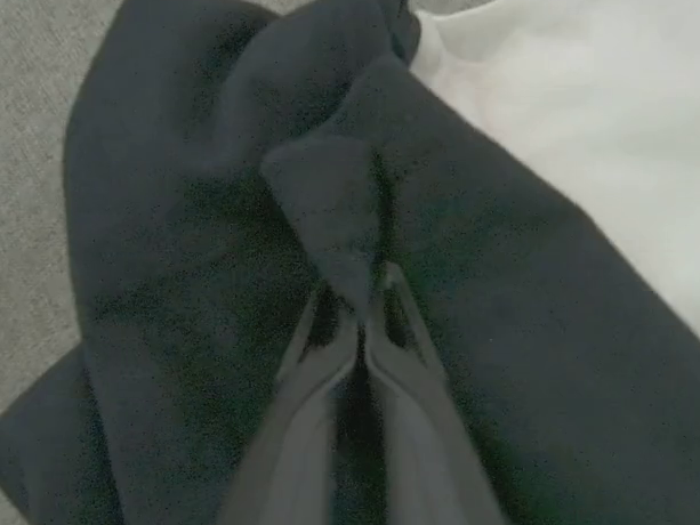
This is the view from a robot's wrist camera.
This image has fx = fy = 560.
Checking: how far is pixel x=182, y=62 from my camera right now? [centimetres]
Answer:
Roughly 11.0 cm from the viewpoint.
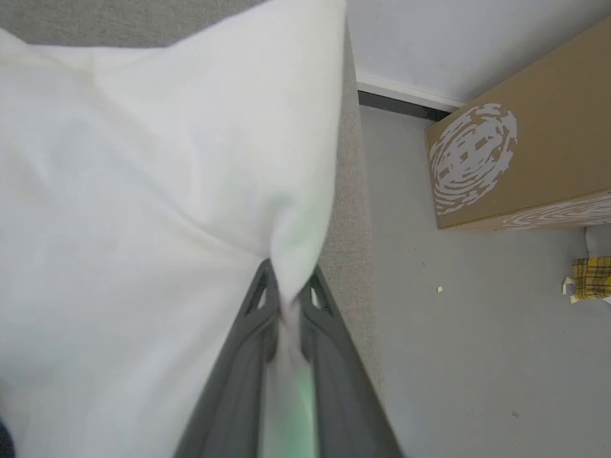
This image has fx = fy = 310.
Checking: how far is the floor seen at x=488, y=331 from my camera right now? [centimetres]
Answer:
Roughly 71.7 cm from the viewpoint.
